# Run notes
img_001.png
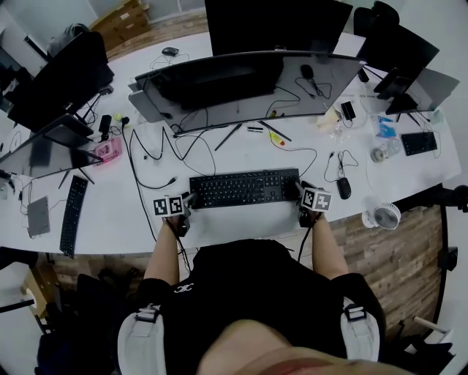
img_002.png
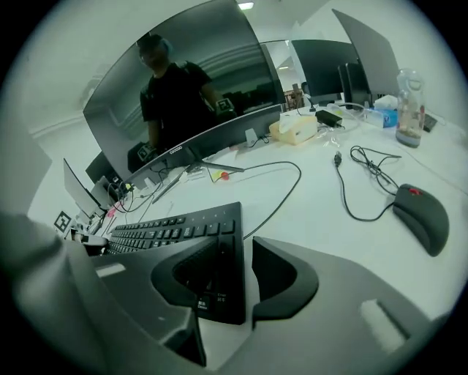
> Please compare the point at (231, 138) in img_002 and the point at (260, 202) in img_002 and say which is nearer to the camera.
point at (260, 202) in img_002
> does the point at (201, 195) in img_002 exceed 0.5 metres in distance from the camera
No
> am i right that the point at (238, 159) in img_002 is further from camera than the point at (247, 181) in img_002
Yes
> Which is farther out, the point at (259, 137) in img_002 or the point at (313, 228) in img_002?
point at (259, 137) in img_002
